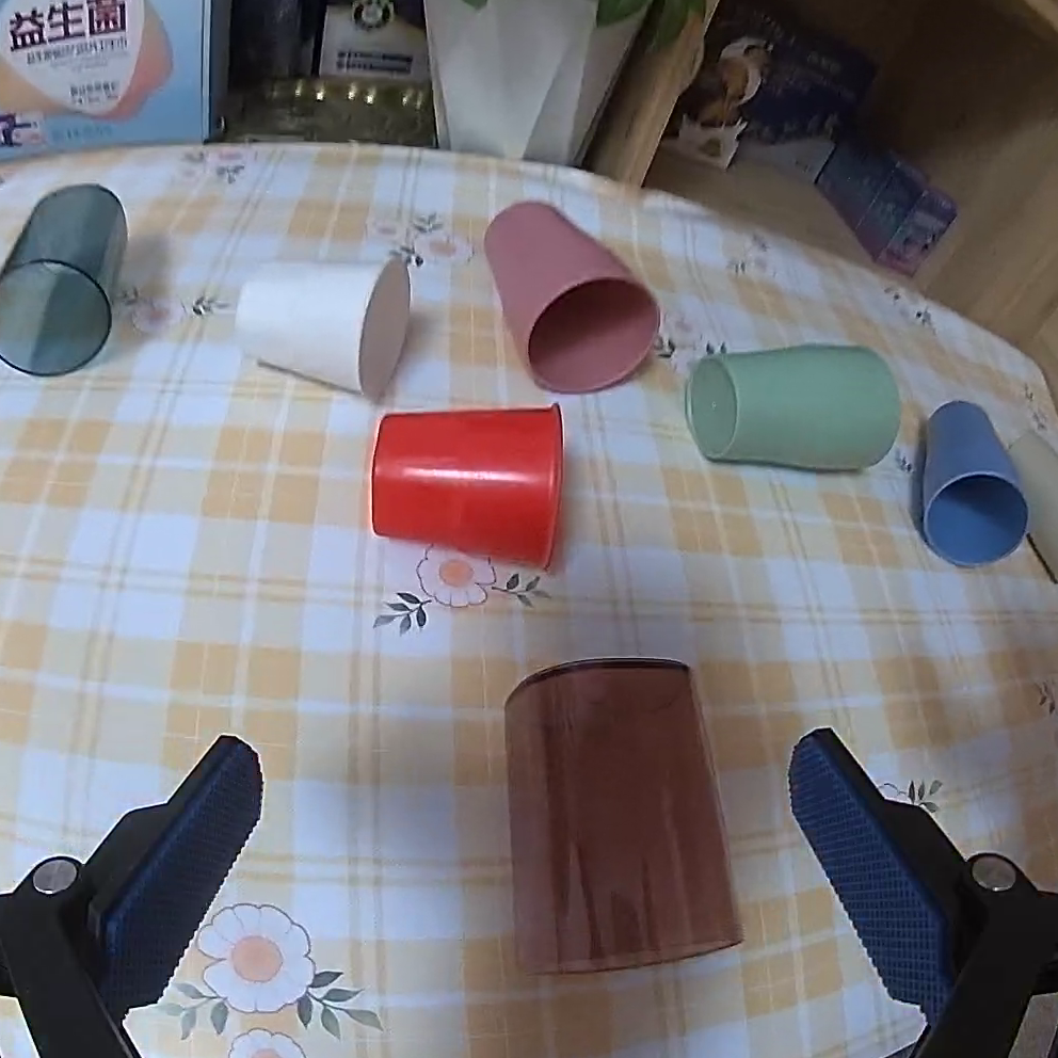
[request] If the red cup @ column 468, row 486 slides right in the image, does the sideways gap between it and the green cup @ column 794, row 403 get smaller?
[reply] yes
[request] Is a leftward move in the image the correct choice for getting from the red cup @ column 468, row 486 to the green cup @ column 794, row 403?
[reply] no
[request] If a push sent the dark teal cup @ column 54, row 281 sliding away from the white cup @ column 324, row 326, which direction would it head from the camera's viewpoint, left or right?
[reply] left
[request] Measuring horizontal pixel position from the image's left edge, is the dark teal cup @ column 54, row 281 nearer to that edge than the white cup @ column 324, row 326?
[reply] yes
